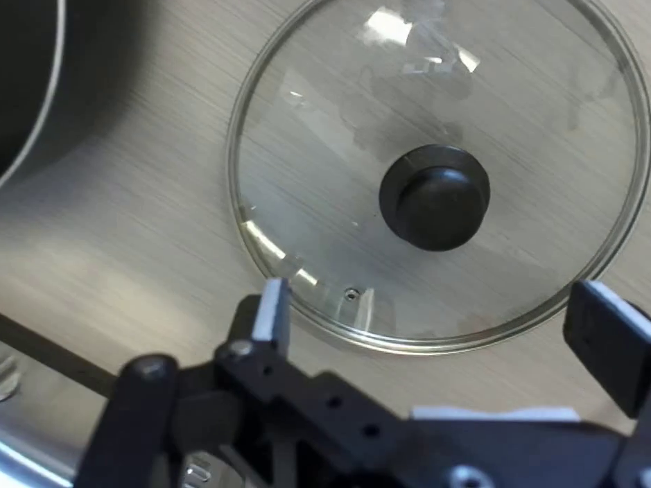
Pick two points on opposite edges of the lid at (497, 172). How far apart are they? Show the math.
True size ~ 25.2 cm
Endpoints: (227, 172), (649, 172)
Apparent size = 649 - 227 = 422 px
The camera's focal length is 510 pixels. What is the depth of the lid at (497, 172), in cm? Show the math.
Depth = focal length * true size / apparent size = 510 * 25.2 / 422 = 30.5 cm
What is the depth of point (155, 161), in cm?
32.1
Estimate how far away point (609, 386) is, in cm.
13.7
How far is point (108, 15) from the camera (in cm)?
25.9
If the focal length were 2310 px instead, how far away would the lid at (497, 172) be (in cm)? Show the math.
Depth = focal length * true size / apparent size = 2310 * 25.2 / 422 = 137.9 cm
